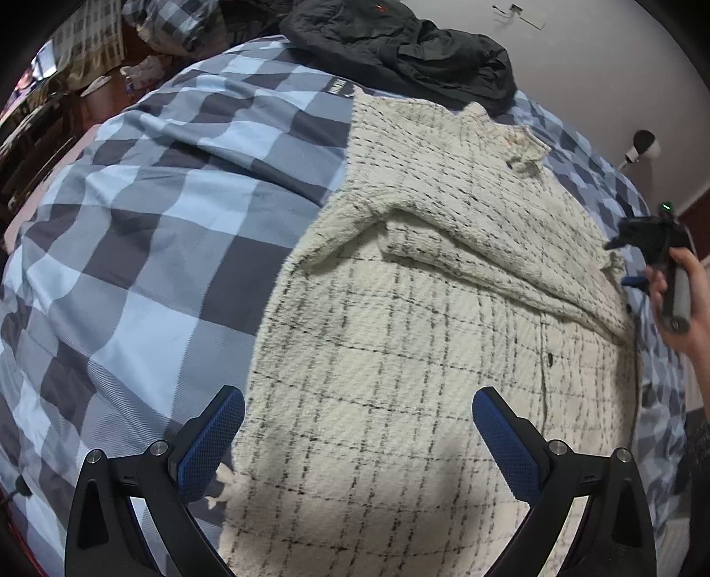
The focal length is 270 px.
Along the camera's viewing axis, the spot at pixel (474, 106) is 34.5 centimetres out.
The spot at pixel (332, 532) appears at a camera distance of 13.5 centimetres.
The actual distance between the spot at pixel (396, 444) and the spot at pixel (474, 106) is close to 50.1 centimetres.
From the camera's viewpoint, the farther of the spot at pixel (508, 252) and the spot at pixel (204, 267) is the spot at pixel (508, 252).
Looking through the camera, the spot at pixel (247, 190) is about 21.8 centimetres away.
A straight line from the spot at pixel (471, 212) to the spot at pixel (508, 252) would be 5.2 centimetres long.
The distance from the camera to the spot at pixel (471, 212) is 23.6 centimetres.
